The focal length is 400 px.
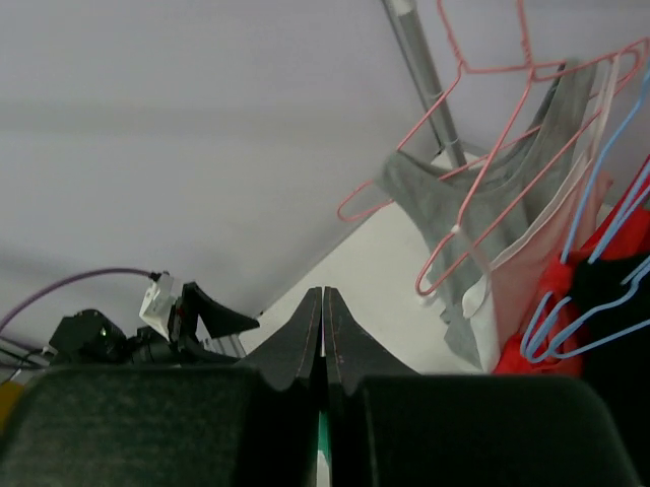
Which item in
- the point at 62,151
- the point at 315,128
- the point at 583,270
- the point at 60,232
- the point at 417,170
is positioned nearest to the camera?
the point at 583,270

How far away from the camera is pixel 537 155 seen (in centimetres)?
50.3

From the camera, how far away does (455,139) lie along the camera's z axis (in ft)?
1.95

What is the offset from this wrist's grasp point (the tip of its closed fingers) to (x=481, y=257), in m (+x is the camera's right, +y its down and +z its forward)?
(0.171, -0.008, 0.280)

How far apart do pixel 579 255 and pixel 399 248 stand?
1.819 ft

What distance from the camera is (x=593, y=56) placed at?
532mm

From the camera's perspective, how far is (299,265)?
3.340ft

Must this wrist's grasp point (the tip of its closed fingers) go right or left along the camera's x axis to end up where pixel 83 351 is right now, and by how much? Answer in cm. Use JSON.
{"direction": "left", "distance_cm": 27.8}

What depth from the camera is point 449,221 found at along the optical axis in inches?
21.13

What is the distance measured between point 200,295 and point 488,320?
399mm

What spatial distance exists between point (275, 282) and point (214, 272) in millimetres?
163

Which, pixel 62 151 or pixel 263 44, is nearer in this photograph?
pixel 62 151

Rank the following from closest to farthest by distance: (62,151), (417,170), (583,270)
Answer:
(583,270)
(417,170)
(62,151)

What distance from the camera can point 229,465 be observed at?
0.03 m

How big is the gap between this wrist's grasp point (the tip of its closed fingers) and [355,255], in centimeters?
77.5

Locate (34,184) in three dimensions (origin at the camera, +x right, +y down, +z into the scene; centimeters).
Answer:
(-49.0, -10.8, 65.7)

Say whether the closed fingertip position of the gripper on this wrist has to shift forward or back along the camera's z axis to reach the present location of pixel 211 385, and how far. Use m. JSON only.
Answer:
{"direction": "back", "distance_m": 0.116}

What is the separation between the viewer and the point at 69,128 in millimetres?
645

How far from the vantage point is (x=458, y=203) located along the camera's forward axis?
1.704 feet

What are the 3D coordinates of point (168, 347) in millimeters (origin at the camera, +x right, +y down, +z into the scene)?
(-199, 124, 497)

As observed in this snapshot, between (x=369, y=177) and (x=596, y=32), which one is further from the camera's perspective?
(x=369, y=177)

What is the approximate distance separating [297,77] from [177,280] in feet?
1.61

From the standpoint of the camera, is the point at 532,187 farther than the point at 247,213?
No

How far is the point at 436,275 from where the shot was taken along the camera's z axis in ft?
2.02

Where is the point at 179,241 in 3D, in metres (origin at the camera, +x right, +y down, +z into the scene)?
(-0.309, -0.014, 0.833)

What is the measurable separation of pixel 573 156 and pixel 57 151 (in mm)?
775

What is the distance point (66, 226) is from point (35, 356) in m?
0.29
